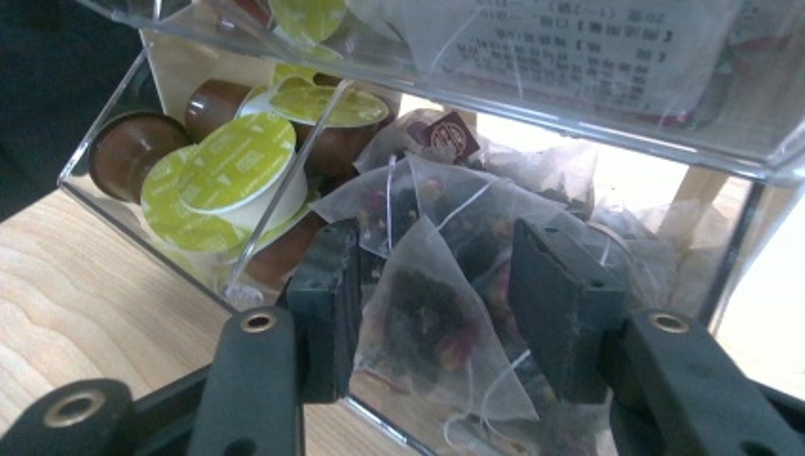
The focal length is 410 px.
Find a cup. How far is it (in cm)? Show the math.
Location: (141, 137)
Edge pixels: (100, 189), (162, 115)
Apparent span = sqrt((162 - 100)^2 + (189 - 115)^2) = 97 px
Real span: about 4.8 cm
Distance from the camera = focal length * real span / apparent span = 410 * 4.8 / 97 = 20.3 cm
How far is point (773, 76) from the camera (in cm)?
7.0
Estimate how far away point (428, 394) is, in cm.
12.1
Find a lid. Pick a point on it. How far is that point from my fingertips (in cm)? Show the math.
Where the fingertips would meet: at (434, 251), depth: about 11.2 cm
Lid: at (242, 158), depth: about 16.5 cm
Forward = object depth - fingertip depth = 16.5 - 11.2 = 5.3 cm
Right of the fingertips: about -7.3 cm
Down from the fingertips: about -3.4 cm
Distance = sqrt(forward^2 + right^2 + down^2) = sqrt(5.3^2 + (-7.3)^2 + (-3.4)^2) = 9.6 cm
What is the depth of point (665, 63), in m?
0.071
